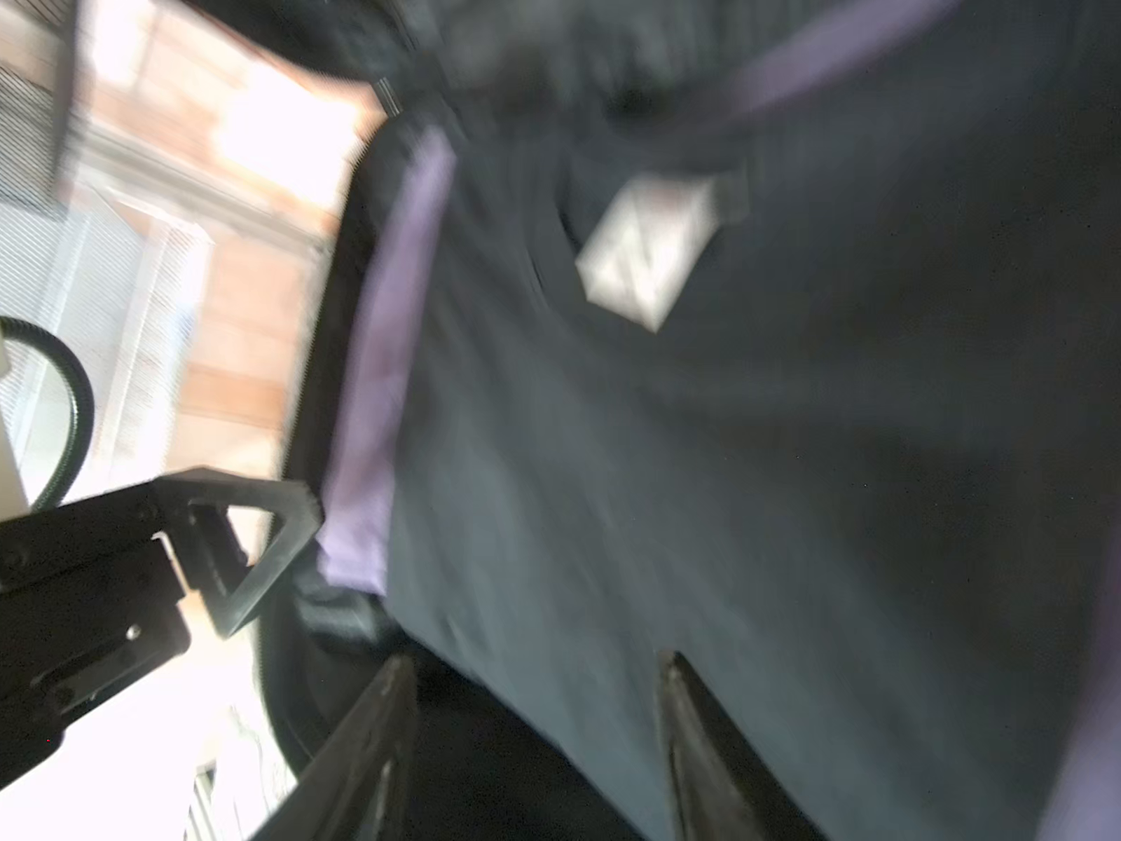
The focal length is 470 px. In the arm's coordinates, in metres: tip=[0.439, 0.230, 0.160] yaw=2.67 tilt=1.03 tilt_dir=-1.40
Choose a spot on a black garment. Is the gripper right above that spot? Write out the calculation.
Black garment: at (763, 510)
Where the gripper would land: (669, 643)
Error right in the picture: about 0.031 m
Error up in the picture: about 0.033 m
Picture right, in the arm's axes = (cos(yaw), sin(yaw)) = (cos(2.67), sin(2.67)) = (-0.891, 0.454)
Picture up, in the arm's axes = (-sin(yaw), cos(yaw)) = (-0.454, -0.891)
Move = error right * picture right + error up * picture up = 0.031 * (-0.891, 0.454) + 0.033 * (-0.454, -0.891) = (-0.043, -0.015) m
New position = tip + move = (0.439, 0.230) + (-0.043, -0.015) = (0.396, 0.215) m
Length of the move = sqrt((-0.043)^2 + (-0.015)^2) = 0.046 m
Lined up (within 0.02 m)? 0.046 >= 0.02, so no
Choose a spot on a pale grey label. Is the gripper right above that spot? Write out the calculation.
Pale grey label: at (647, 247)
Where the gripper would land: (669, 643)
Error right in the picture: about 0.016 m (as if seen from straight overhead; perspective puts the point's pixel left of the landing spot)
Error up in the picture: about 0.106 m
Picture right, in the arm's axes = (cos(yaw), sin(yaw)) = (cos(2.67), sin(2.67)) = (-0.891, 0.454)
Picture up, in the arm's axes = (-sin(yaw), cos(yaw)) = (-0.454, -0.891)
Move = error right * picture right + error up * picture up = 0.016 * (-0.891, 0.454) + 0.106 * (-0.454, -0.891) = (-0.062, -0.087) m
New position = tip + move = (0.439, 0.230) + (-0.062, -0.087) = (0.377, 0.143) m
Length of the move = sqrt((-0.062)^2 + (-0.087)^2) = 0.107 m
Lined up (within 0.02 m)? 0.107 >= 0.02, so no
